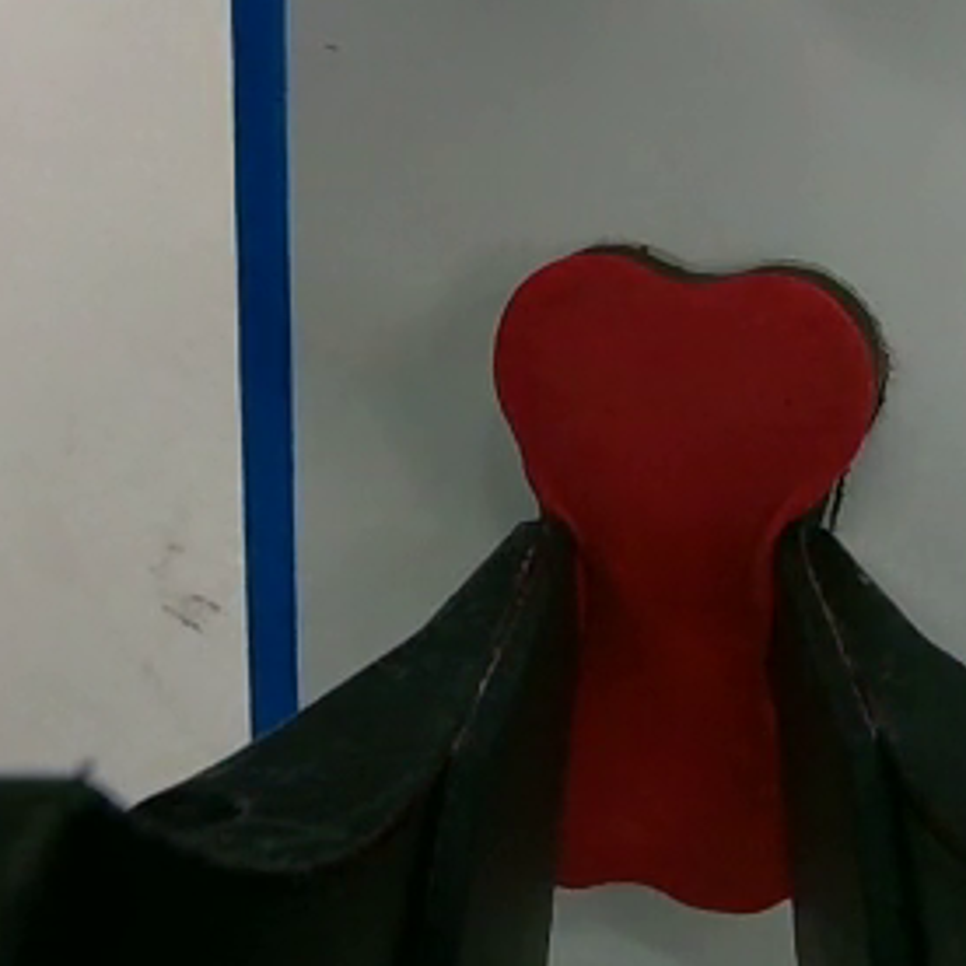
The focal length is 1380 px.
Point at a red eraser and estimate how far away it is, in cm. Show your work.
Pixel: (687, 411)
Opposite edges: (600, 883), (703, 279)
Size in pixels = √((703 − 600)² + (883 − 279)²) = 613 px
Real size ≈ 6.5 cm
Depth = focal length × real size / size in pixels = 1380 × 6.5 / 613 = 14.6 cm
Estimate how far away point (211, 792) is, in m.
0.08
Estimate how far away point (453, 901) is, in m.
0.07
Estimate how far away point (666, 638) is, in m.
0.14
